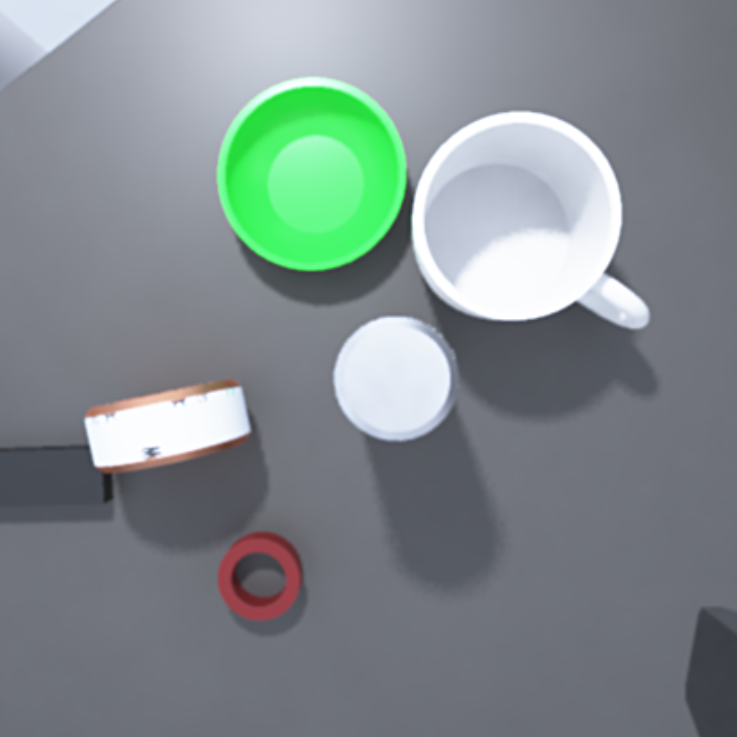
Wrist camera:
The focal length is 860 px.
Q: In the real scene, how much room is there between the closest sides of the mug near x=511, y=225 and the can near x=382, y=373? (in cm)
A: 1.9 centimetres
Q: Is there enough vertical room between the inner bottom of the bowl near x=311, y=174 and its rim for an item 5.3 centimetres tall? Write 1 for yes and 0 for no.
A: 0
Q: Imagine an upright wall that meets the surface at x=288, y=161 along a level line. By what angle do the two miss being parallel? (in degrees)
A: 89°
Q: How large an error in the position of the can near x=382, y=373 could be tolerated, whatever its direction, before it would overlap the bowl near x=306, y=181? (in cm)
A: 3.8 centimetres
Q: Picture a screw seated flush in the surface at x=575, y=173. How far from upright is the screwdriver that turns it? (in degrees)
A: 88°
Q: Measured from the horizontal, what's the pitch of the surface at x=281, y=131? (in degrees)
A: 37°
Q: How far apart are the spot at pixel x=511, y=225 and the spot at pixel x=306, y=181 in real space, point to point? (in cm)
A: 11.9 centimetres
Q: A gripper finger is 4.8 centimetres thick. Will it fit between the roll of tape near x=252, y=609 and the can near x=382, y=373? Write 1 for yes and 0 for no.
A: 1
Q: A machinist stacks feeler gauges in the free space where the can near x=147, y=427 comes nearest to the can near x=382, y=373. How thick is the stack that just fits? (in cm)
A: 5.6 centimetres
